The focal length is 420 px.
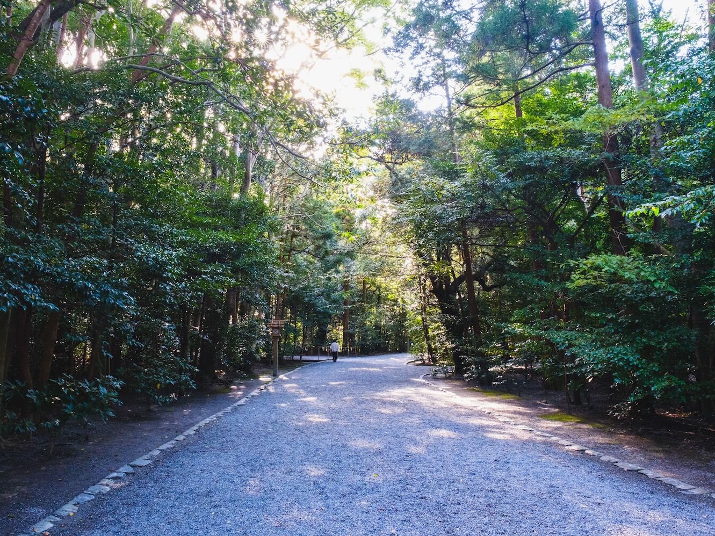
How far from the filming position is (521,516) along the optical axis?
2966 millimetres

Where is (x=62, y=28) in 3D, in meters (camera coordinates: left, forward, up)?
(4.50, 6.18, 3.64)

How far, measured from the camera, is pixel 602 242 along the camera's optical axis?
858 centimetres

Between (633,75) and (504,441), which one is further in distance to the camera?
(633,75)

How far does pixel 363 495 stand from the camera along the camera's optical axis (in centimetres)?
330

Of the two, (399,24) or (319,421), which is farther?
(399,24)

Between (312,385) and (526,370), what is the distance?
5159 mm

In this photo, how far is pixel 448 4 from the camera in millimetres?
7941

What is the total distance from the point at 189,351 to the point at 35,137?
26.0 feet

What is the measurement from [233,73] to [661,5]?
23.0ft

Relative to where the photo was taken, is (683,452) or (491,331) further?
(491,331)

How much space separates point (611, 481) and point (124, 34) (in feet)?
28.9

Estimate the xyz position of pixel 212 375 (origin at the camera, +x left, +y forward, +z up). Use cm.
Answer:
(348, 988, -258)

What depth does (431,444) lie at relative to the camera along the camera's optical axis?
491 centimetres

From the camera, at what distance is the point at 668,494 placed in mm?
3477

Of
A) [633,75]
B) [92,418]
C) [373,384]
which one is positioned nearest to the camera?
[92,418]

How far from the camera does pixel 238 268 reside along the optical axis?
914 centimetres

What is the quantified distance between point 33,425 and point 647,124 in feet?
27.5

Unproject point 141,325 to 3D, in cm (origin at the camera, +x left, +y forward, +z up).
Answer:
(300, 567, -80)

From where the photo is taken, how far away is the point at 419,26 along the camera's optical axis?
27.0 feet

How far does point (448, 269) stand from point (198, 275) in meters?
7.18

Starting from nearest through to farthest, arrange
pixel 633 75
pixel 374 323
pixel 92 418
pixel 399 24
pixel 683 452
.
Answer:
pixel 683 452 < pixel 92 418 < pixel 633 75 < pixel 399 24 < pixel 374 323

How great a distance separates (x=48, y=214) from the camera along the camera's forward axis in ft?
15.3
